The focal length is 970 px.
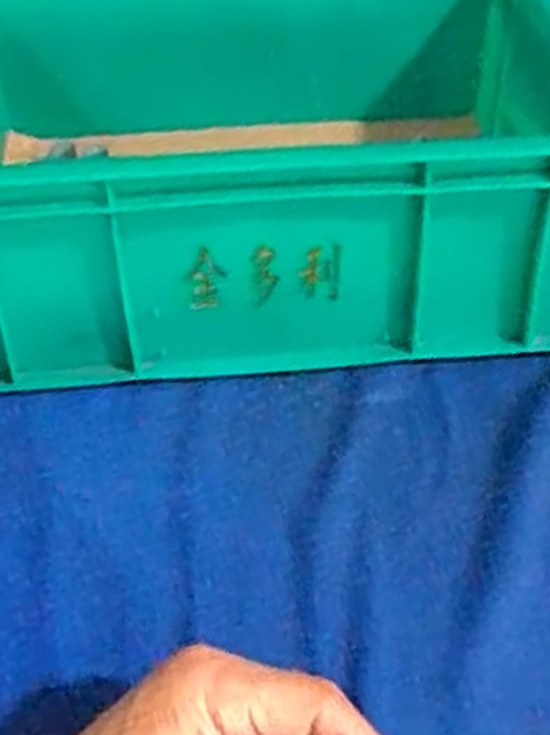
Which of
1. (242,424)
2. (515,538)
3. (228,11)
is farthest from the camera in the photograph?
(228,11)

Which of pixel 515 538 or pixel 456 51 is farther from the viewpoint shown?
pixel 456 51

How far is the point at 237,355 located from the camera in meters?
0.56

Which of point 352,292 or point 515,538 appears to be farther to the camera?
point 352,292

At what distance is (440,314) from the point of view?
549 mm

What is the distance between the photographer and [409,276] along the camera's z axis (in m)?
0.53

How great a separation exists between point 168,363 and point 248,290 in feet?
0.22

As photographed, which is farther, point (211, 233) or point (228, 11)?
point (228, 11)

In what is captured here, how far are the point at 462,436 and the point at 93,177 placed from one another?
232mm

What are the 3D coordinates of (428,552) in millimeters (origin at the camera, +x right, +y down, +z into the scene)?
(74, 88, 470)

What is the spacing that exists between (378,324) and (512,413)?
0.09 m

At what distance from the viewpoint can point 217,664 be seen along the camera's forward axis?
33.6 centimetres

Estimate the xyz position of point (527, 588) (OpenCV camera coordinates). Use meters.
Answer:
(0.118, 0.103, 0.457)

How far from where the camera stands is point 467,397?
1.767 feet

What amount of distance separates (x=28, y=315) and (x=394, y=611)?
9.74 inches

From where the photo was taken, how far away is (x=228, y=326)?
21.55 inches

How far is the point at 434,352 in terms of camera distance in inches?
22.17

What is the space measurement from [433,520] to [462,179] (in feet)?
0.56

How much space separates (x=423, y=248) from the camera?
515 millimetres

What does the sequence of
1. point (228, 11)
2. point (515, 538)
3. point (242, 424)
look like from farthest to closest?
1. point (228, 11)
2. point (242, 424)
3. point (515, 538)

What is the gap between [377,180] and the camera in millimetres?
482

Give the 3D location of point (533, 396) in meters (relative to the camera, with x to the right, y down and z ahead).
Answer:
(0.145, 0.016, 0.541)

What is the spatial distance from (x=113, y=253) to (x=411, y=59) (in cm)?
34.4
